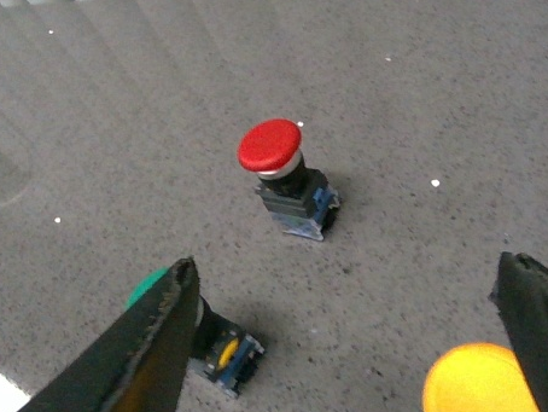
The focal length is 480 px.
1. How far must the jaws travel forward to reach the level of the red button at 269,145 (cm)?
15.6cm more.
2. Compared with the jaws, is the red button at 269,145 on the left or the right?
I'd say left.
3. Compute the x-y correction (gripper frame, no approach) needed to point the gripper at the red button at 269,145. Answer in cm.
Move the gripper 2.1cm left and 5.4cm down.
